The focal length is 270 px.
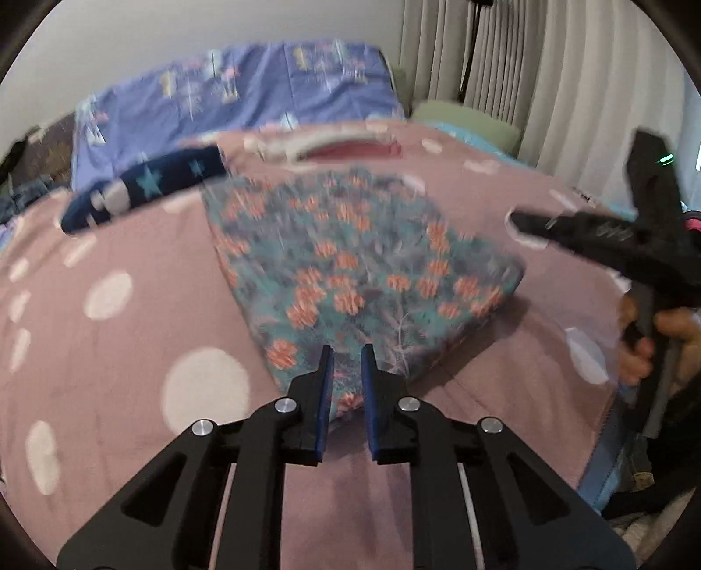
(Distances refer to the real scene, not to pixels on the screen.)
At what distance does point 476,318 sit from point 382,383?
135 mm

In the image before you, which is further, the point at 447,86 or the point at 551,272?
the point at 447,86

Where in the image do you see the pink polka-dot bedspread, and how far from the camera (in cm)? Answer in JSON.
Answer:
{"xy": [132, 333], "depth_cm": 18.1}

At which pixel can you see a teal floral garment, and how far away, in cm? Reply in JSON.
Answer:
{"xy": [351, 272], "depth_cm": 22.2}

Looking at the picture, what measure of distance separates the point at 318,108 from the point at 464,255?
1.042 metres

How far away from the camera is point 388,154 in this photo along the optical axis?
476 mm

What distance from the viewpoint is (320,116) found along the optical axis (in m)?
0.959

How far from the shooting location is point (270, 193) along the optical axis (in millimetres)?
319

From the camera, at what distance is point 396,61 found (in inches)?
47.50

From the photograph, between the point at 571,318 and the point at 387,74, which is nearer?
the point at 571,318

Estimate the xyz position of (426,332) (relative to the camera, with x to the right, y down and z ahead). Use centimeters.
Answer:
(5.7, 3.4, 18.5)

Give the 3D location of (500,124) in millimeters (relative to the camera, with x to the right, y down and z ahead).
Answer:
(615, -646, 810)

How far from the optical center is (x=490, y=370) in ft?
0.586

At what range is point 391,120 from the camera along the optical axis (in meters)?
0.827

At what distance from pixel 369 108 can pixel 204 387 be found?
1238mm

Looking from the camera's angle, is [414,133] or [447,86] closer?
[414,133]

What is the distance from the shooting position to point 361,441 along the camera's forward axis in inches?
5.76

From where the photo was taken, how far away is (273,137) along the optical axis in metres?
0.650

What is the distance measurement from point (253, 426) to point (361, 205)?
26.4cm
